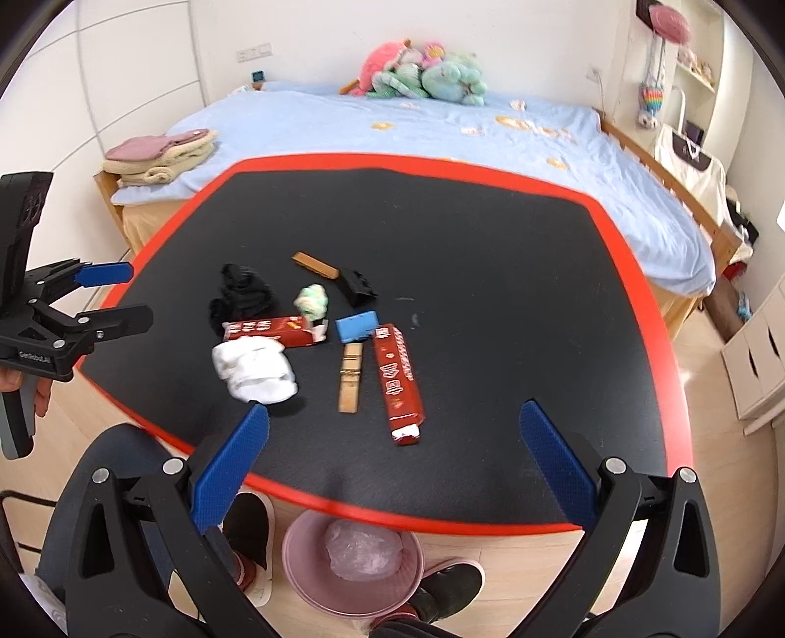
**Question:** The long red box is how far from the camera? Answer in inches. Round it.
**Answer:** 8 in

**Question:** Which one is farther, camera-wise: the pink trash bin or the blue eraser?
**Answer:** The pink trash bin

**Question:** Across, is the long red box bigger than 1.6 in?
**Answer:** No

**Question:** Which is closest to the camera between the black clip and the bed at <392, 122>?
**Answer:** The black clip

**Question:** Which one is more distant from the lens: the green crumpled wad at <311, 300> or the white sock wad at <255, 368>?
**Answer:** The green crumpled wad

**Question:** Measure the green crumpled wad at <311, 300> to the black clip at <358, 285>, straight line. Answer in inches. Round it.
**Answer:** 2 in

